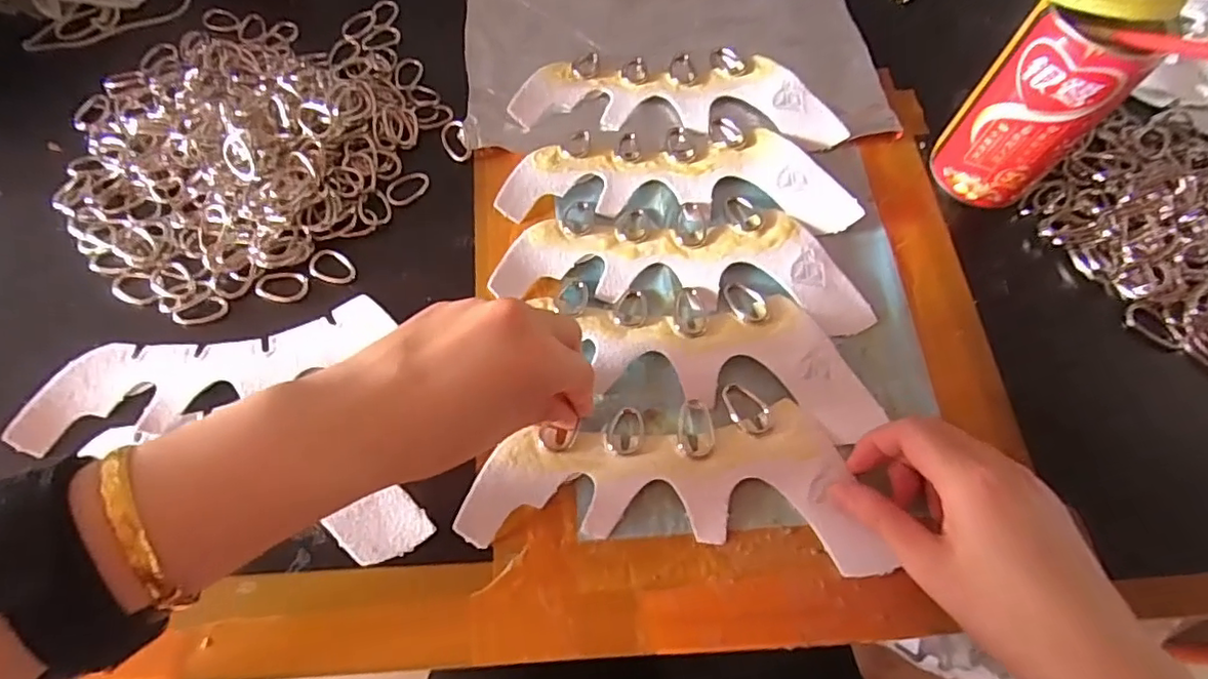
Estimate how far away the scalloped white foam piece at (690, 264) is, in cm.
36.7
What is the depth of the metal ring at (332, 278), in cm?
36.3
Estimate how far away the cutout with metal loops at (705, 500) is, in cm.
31.5
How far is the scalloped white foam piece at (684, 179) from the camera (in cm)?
39.5
